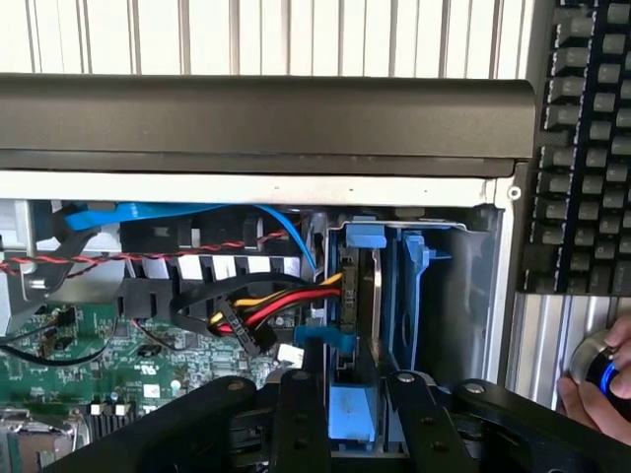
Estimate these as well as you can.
**Question:** Camera distance of the surface at column 171, row 342? In centimetres, please.
**Answer:** 32.4

**Question:** So how far away from us is the surface at column 105, row 100 in this picture? In centimetres, please.
**Answer:** 14.4

**Question:** Range to the surface at column 566, row 403? In centimetres, please.
**Answer:** 33.8

**Question:** Out of the surface at column 405, row 182 and the surface at column 342, row 229, which is closer in?
**Answer:** surface at column 405, row 182

